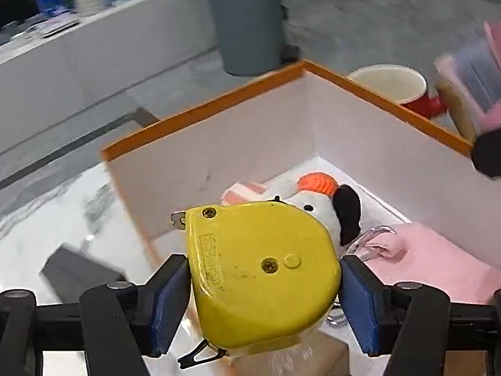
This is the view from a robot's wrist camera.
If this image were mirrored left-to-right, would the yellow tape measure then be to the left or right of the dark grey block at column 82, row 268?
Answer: Left
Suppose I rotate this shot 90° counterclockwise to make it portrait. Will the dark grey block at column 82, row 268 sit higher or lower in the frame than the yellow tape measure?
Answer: Lower
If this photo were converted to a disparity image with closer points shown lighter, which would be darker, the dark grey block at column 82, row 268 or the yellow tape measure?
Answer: The dark grey block
